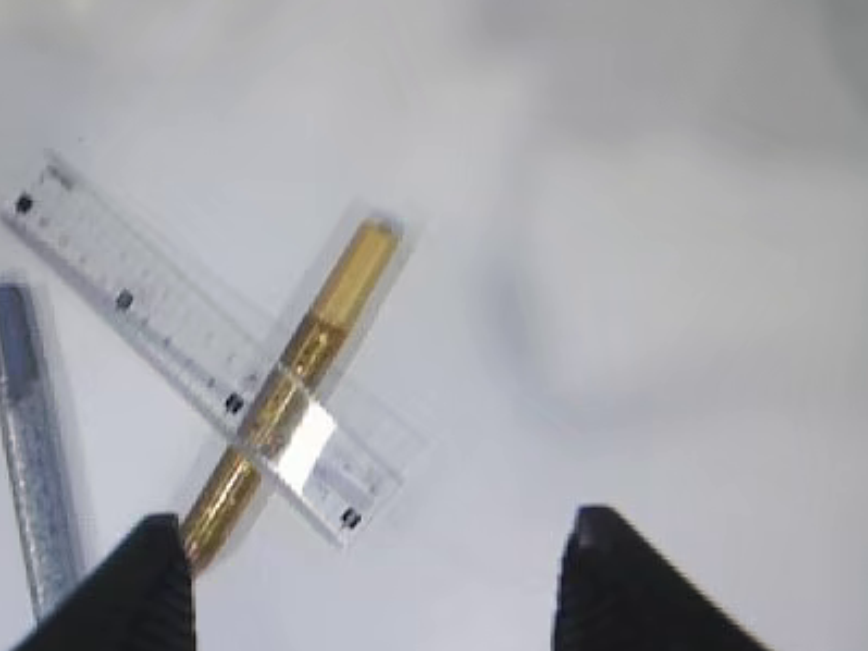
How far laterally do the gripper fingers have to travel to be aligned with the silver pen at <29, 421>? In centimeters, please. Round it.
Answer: left 10
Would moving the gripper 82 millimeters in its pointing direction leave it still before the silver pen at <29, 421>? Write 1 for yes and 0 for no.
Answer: 1
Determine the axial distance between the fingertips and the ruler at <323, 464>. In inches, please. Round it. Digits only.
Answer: 7
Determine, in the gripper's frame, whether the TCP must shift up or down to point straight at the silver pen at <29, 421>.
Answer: down
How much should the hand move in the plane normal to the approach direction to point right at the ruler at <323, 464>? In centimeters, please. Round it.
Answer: left 1 / down 10
